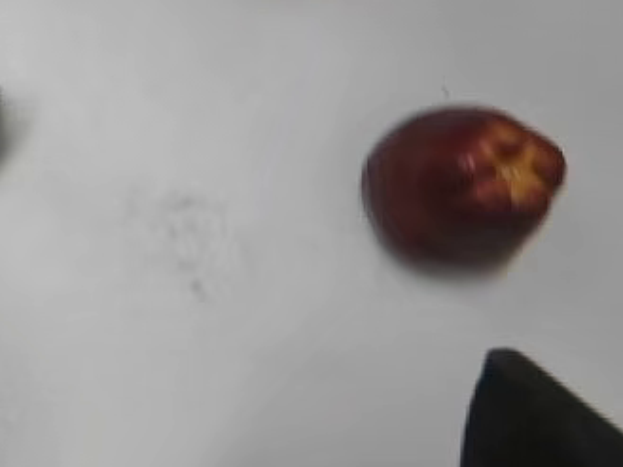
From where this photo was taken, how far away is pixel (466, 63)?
42.0 cm
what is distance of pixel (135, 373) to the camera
38.6 cm
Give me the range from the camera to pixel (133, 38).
39.8 cm
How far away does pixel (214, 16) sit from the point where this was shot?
40.4 cm
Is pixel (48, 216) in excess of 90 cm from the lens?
no
